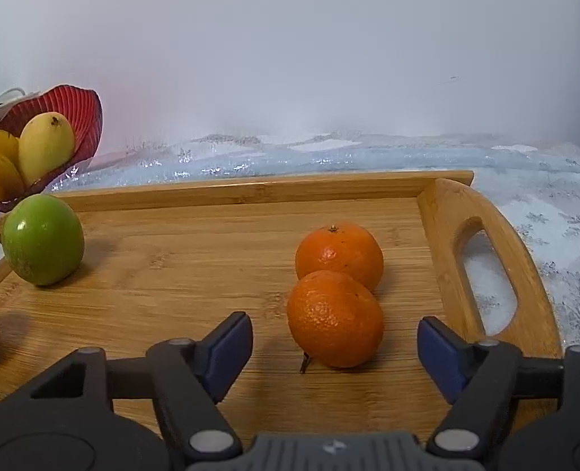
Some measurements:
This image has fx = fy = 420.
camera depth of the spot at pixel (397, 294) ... 206mm
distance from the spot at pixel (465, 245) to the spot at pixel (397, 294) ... 63mm
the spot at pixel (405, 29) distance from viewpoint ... 528mm
